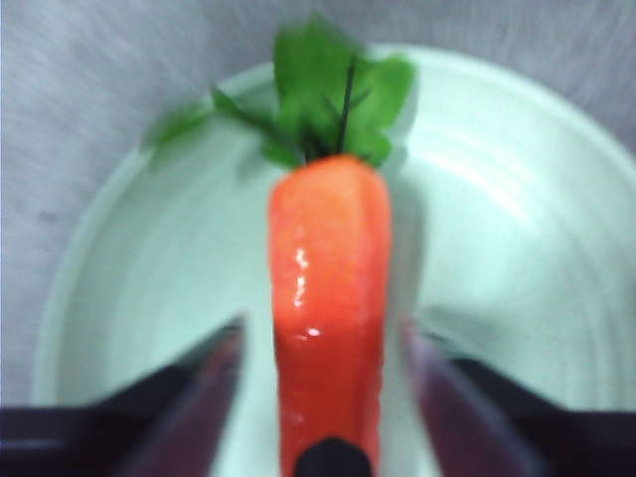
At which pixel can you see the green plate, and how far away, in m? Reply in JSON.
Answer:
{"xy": [517, 249], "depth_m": 0.148}

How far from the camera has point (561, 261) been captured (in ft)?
0.473

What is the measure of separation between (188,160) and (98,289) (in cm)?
6.4

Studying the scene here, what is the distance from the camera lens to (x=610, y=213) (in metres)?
0.144

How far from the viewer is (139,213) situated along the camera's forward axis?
0.616 ft

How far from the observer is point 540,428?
68 millimetres

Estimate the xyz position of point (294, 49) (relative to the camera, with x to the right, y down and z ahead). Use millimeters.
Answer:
(-10, -57, 137)

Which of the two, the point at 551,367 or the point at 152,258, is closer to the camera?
the point at 551,367

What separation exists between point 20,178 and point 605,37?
9.88 inches

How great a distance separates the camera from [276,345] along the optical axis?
0.414 ft

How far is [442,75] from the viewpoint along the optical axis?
0.479 feet

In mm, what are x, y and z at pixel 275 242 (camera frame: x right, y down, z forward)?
(-14, 2, 127)

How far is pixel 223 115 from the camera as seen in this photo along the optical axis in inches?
6.14

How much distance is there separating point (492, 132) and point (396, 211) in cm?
4.1

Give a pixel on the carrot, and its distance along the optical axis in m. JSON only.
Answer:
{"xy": [328, 299], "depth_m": 0.120}

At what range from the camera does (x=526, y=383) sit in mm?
137

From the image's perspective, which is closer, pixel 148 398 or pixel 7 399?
pixel 148 398

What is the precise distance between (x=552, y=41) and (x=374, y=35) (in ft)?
0.218

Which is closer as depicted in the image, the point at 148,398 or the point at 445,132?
the point at 148,398
